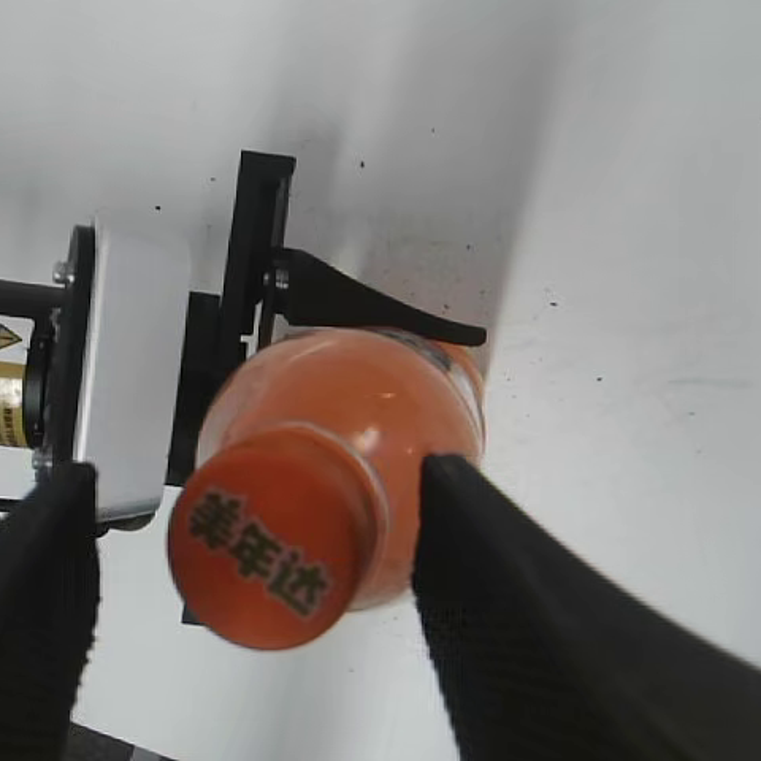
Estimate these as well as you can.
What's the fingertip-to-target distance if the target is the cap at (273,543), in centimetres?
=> Approximately 1.7 cm.
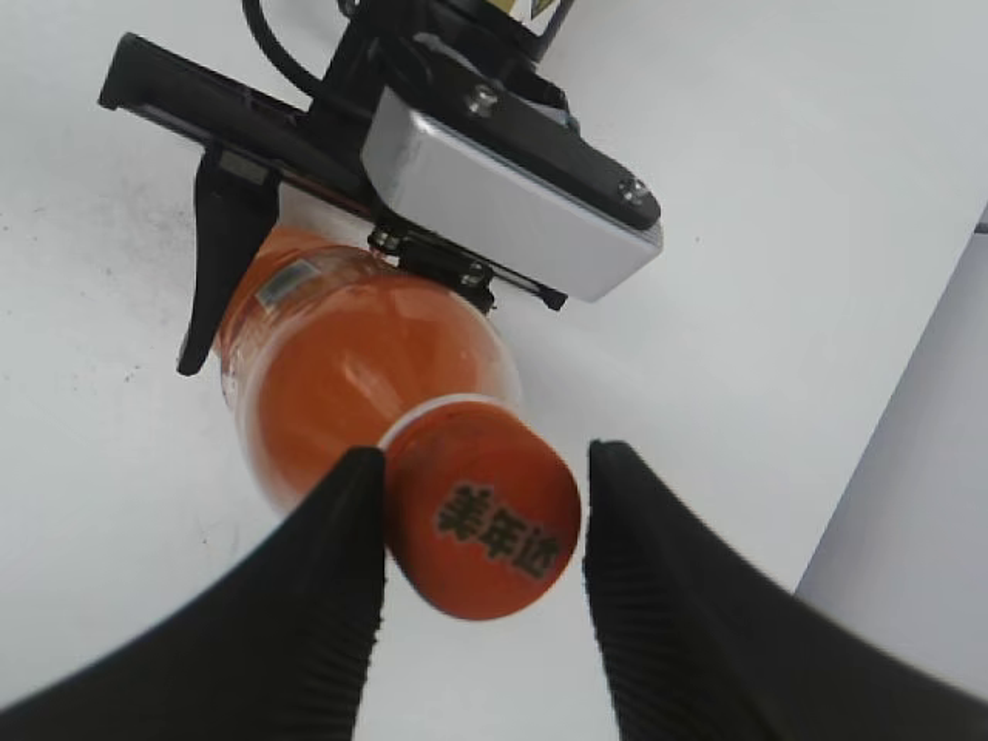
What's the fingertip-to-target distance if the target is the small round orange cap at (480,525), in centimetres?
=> Approximately 1.6 cm.
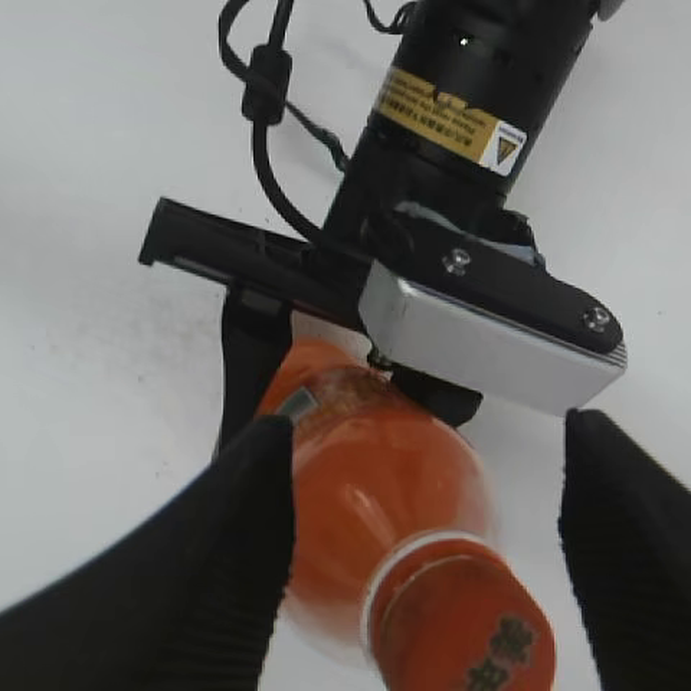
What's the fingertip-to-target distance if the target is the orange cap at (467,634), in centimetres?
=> Approximately 2.6 cm.
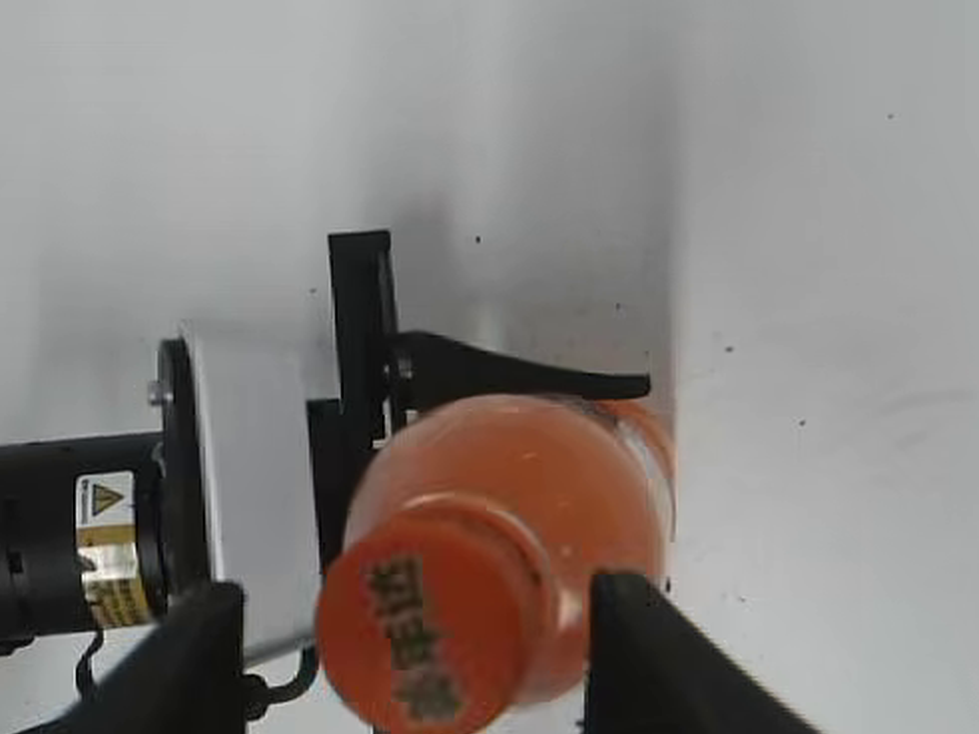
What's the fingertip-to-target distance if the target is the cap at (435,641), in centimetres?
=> Approximately 0.2 cm.
